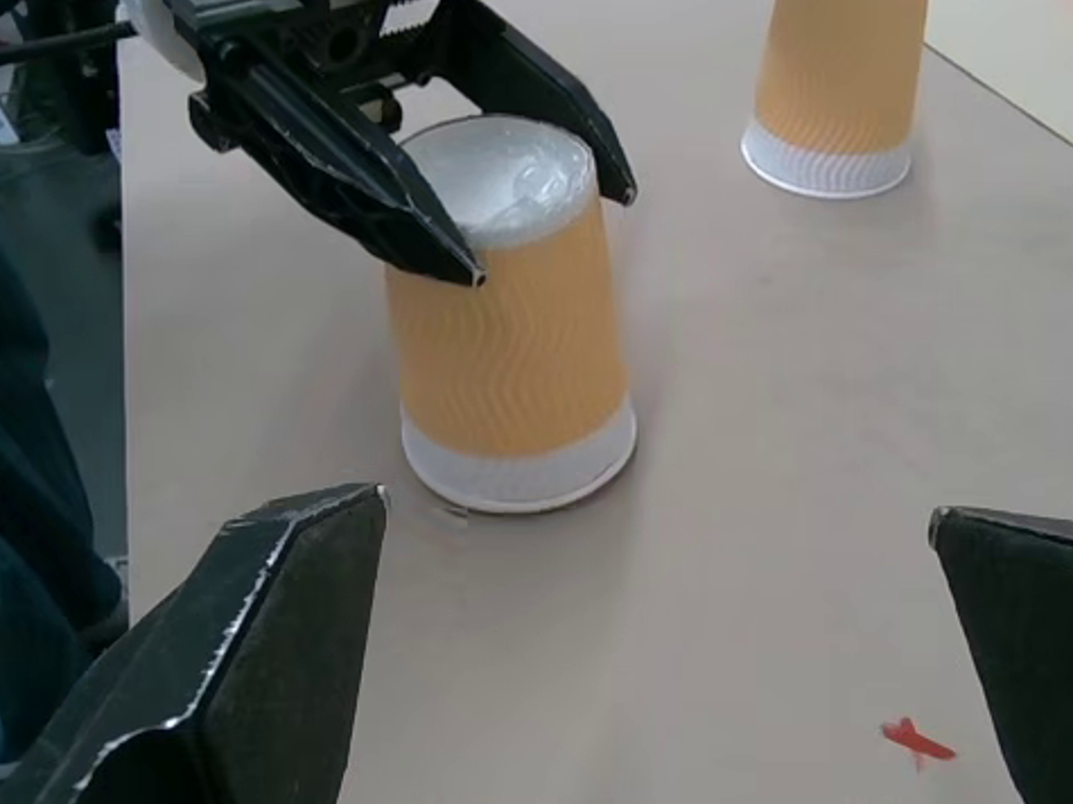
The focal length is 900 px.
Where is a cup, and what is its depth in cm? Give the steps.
Pixel: (830, 127)
Opposite edges: (765, 52), (918, 70)
Size in pixels = sqrt((918 - 765)^2 + (70 - 52)^2) = 154 px
Physical size ≈ 6.0 cm
Distance = focal length * physical size / size in pixels = 900 * 6.0 / 154 = 35.1 cm
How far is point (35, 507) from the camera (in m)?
0.828
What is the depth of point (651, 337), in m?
0.319
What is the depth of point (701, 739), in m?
0.215
